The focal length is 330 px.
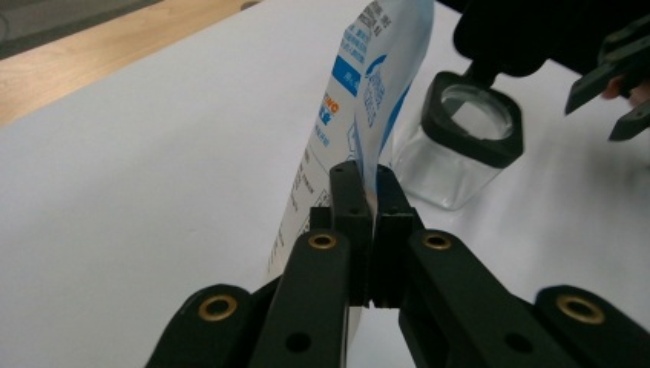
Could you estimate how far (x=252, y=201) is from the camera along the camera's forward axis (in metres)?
0.253

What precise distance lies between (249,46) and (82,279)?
0.891 feet

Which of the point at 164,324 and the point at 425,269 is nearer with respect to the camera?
the point at 425,269

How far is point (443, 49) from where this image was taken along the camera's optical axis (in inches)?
17.65

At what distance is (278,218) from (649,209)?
1.296 feet

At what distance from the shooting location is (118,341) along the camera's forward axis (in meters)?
0.184

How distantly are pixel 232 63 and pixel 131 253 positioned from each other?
213mm

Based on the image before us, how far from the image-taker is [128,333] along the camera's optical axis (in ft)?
0.613

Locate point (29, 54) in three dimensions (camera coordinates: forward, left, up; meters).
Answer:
(0.314, 0.281, 0.123)

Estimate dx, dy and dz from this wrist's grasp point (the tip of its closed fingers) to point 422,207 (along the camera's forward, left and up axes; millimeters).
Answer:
(175, -74, -18)

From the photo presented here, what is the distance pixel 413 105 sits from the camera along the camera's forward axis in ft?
1.204

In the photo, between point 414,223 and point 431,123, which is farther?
point 431,123

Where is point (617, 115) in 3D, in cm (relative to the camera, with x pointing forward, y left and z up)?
(45.2, -39.9, 9.4)

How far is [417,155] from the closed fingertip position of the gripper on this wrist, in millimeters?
155

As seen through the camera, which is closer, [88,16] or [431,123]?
[431,123]

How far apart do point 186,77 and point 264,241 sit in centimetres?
18.5

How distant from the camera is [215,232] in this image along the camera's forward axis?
233mm

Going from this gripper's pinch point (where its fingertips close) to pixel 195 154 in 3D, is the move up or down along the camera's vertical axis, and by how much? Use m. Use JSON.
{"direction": "up", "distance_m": 0.026}

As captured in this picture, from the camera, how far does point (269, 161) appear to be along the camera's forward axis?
27.8 centimetres

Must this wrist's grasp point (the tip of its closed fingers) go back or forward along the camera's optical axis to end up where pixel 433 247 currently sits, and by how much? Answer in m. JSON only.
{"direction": "back", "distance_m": 0.040}

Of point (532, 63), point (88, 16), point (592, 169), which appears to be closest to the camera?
point (532, 63)

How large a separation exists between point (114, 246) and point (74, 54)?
23.2 centimetres

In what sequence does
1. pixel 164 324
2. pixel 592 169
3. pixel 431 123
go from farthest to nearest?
pixel 592 169 > pixel 431 123 > pixel 164 324

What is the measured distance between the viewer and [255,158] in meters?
0.277

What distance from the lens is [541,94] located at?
0.439 m

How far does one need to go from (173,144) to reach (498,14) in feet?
0.878

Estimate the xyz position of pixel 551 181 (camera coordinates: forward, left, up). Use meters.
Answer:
(0.344, -0.235, 0.003)
